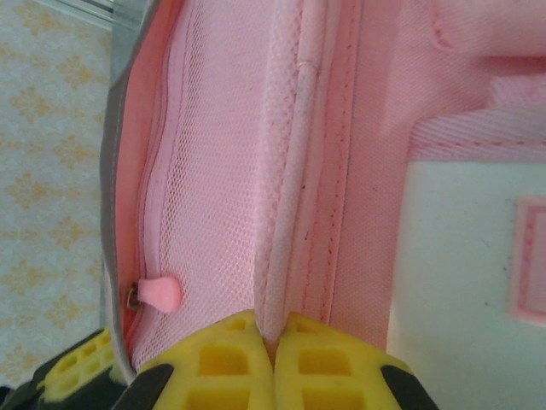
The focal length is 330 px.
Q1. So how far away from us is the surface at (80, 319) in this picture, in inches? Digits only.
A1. 23.8

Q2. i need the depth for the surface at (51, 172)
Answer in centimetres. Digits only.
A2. 56.4

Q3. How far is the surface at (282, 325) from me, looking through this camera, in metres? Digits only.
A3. 0.077

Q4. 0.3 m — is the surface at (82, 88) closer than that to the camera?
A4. nope

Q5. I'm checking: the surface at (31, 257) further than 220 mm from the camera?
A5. yep

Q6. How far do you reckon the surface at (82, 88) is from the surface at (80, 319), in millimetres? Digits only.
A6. 419

